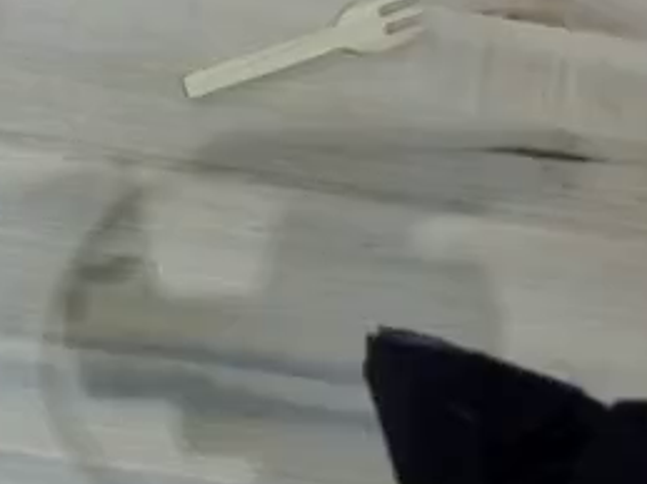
Q: How far do you reckon point (76, 208) is from the fork at (306, 48)? I need it in mm.
A: Estimated: 128 mm.
Q: Give an estimate of the distance between point (590, 253) and point (263, 86). I need it in mm.
A: That's roughly 171 mm.
Q: In this photo, does point (590, 253) lie less than 200 mm from the point the shot was taken from? (Y/N)
A: N
Q: What's the as-the-crow-flies distance from point (535, 330) to point (76, 285)? I need it in mm.
A: I get 217 mm.
Q: Tell me the distance from the viewpoint to point (76, 208). I need it in mm.
A: Maybe 414 mm.
Q: What's the distance to the fork at (306, 48) from the camera position? I need it in mm.
A: The camera is 425 mm from the fork at (306, 48).
